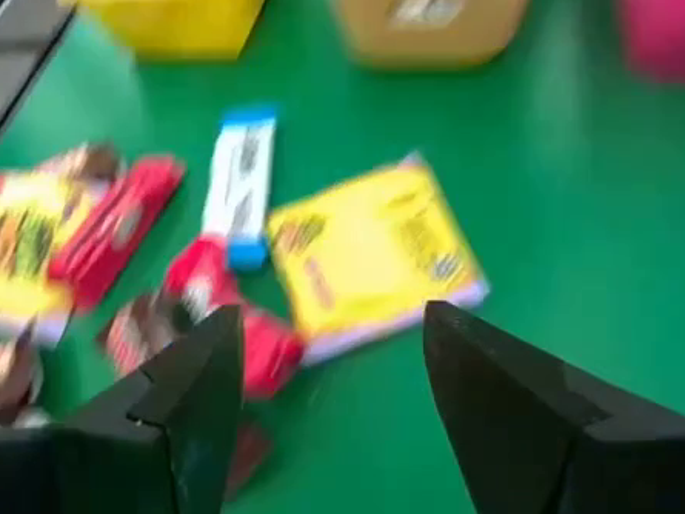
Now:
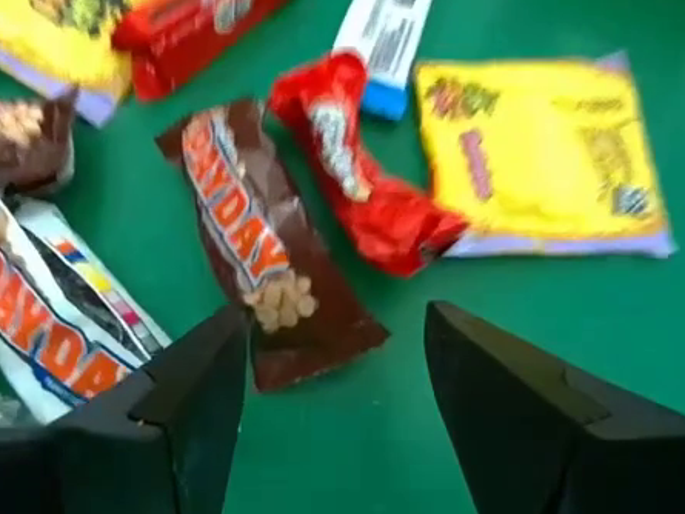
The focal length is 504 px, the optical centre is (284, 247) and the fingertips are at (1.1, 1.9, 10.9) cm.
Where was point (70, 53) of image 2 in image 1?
[21, 298]
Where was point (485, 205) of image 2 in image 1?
[331, 311]
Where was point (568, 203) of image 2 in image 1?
[396, 286]
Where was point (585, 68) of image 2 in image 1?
[391, 172]
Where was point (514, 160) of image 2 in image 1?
[348, 267]
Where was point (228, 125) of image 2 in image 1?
[132, 317]
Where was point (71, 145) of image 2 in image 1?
[39, 362]
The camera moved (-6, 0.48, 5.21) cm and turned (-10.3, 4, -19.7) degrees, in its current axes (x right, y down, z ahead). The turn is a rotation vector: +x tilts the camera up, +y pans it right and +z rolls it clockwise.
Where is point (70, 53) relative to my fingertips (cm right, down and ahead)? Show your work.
In image 1: (21, 298)
Lens distortion: small
Without the rotation = (21, 298) rotated by (10.3, -4, 19.7) degrees = (-15, 106)
Parallax in x = -15 − 70 = -85 px
Pixels from centre = -15 − 284 = -299 px
Depth = (focal length × move right − pixels from centre × move ahead) / parallax = (504 × (-6) − (-299) × 5.21) / (-85) = (-3024 − (-1557.79)) / (-85) = -1466.21 / (-85) = 17.2 cm
Right of the camera = (x − centre x) × depth / focal length = (70 − 284) × 17.2 / 504 = -7.3 cm
Down from the camera = (y − centre y) × depth / focal length = (53 − 247) × 17.2 / 504 = -6.6 cm
From the fingertips = (right, down, depth) − fingertips = (-7.3, -6.6, 17.2) − (1.1, 1.9, 10.9) = (-8.4, -8.5, 6.3) cm
Is that point where the fingertips would close? no
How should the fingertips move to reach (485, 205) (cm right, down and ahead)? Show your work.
In image 1: (331, 311)
Lens distortion: small
Without the rotation = (331, 311) rotated by (10.3, -4, 19.7) degrees = (287, 228)
Parallax in x = 287 − 485 = -198 px
Pixels from centre = 287 − 284 = 3 px
Depth = (focal length × move right − pixels from centre × move ahead) / parallax = (504 × (-6) − 3 × 5.21) / (-198) = (-3024 − 15.63) / (-198) = -3039.63 / (-198) = 15.4 cm
Right of the camera = (x − centre x) × depth / focal length = (485 − 284) × 15.4 / 504 = 6.1 cm
Down from the camera = (y − centre y) × depth / focal length = (205 − 247) × 15.4 / 504 = -1.3 cm
From the fingertips = (right, down, depth) − fingertips = (6.1, -1.3, 15.4) − (1.1, 1.9, 10.9) = (5.0, -3.2, 4.5) cm
Is that point where the fingertips would close? no
